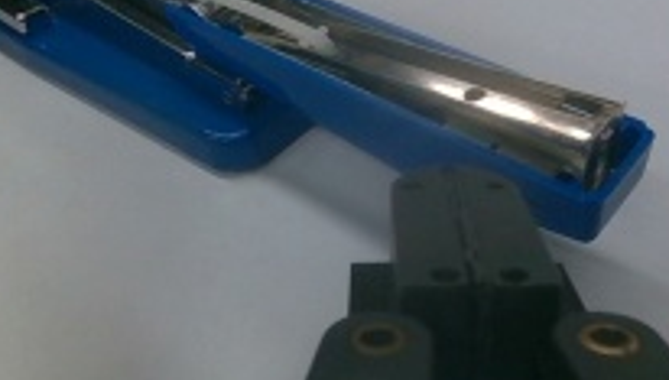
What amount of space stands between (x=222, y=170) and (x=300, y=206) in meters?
0.023

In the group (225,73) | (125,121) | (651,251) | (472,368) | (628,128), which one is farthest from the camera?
(125,121)

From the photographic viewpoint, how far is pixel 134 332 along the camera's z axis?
14.7cm

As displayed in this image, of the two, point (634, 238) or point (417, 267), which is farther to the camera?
point (634, 238)

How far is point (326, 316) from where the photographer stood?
0.477 feet

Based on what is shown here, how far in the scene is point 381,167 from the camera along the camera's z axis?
17.3 centimetres

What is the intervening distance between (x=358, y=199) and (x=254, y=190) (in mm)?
25

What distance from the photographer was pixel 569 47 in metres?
0.200

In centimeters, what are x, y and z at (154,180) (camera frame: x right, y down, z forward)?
(-4.4, -0.2, 17.7)

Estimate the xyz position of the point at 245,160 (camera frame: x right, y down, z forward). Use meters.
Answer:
(-0.021, -0.007, 0.173)

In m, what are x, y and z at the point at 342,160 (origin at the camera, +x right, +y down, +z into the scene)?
(0.002, -0.007, 0.176)

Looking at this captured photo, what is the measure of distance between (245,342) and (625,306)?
7.7 centimetres

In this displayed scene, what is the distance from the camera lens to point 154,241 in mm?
164

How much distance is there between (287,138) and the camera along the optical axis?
17.9cm

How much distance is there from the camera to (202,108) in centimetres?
17.8

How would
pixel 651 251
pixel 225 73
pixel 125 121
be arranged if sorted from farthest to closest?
pixel 125 121
pixel 225 73
pixel 651 251

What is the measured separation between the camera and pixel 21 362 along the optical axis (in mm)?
145

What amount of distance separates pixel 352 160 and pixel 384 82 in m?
0.037

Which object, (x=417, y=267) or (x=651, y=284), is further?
(x=651, y=284)

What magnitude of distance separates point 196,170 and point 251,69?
0.102ft

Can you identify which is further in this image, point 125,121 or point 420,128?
point 125,121

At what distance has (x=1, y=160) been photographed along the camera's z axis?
0.188 meters

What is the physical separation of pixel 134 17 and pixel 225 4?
32mm
